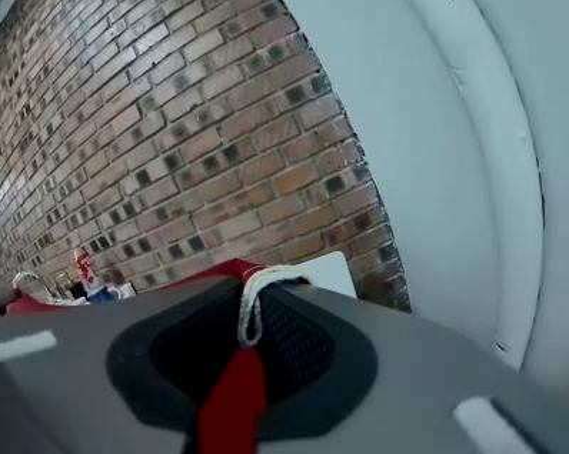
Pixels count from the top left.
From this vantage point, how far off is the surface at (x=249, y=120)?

Looks like 0.478 metres.

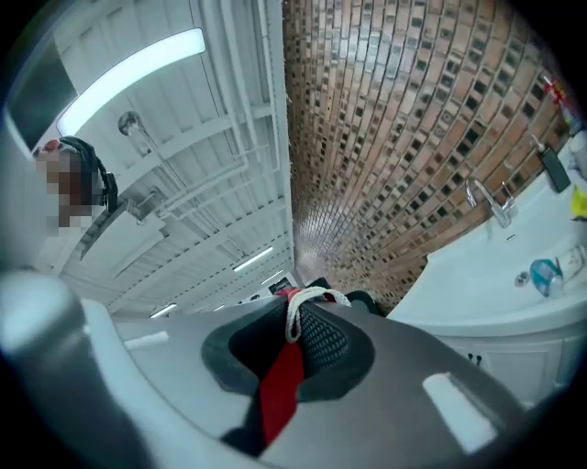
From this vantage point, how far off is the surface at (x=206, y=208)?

Looks like 1.965 metres.

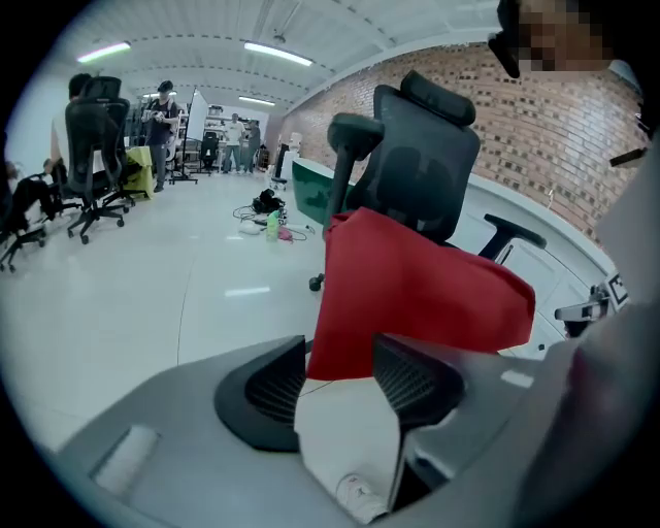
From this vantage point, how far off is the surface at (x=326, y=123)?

Looks like 2.303 metres.

